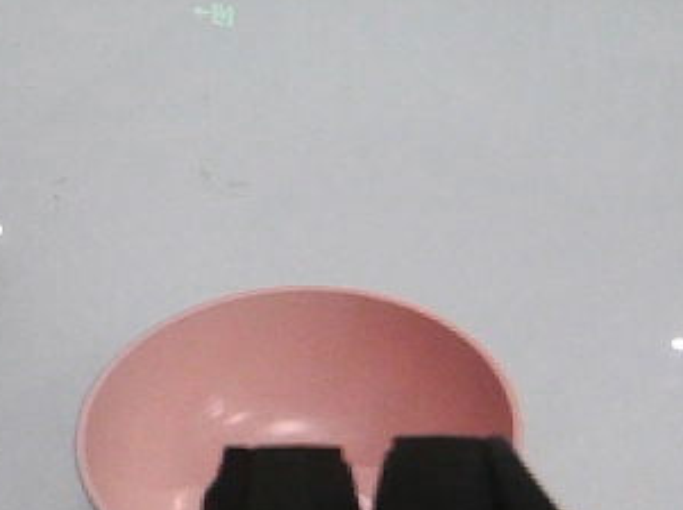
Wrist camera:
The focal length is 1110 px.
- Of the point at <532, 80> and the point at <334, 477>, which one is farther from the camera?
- The point at <532, 80>
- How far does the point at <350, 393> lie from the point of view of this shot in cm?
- About 40.9 centimetres
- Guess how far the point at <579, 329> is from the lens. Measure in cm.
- About 47.4 centimetres
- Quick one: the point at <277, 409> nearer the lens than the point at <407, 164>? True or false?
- True
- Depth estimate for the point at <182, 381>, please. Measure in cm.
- About 38.8 centimetres
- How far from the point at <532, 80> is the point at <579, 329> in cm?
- About 25.7 centimetres
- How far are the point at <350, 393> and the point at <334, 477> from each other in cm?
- About 30.8 centimetres
